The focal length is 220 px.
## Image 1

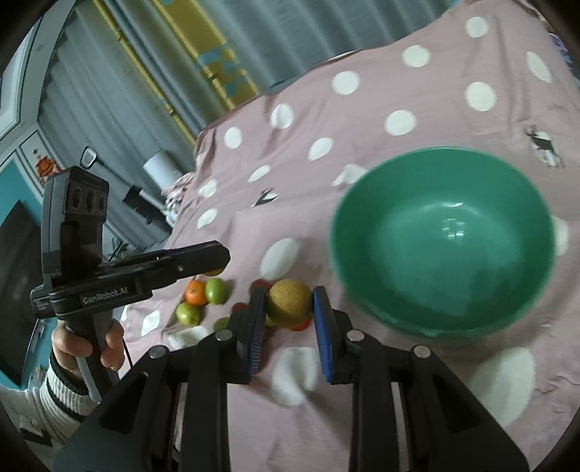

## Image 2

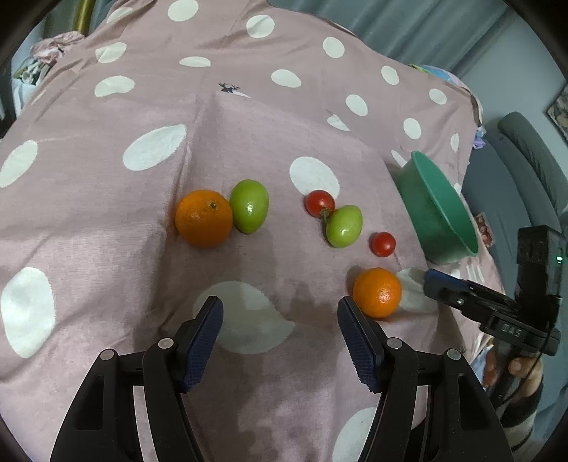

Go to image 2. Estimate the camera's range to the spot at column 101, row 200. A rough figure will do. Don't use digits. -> thirteen centimetres
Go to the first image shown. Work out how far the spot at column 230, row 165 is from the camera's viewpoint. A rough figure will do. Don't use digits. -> seventy centimetres
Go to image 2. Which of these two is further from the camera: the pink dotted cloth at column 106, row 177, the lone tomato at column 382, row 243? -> the lone tomato
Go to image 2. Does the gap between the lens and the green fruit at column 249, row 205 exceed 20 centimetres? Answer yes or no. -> no
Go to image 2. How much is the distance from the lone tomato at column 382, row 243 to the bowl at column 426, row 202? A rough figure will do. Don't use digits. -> ten centimetres
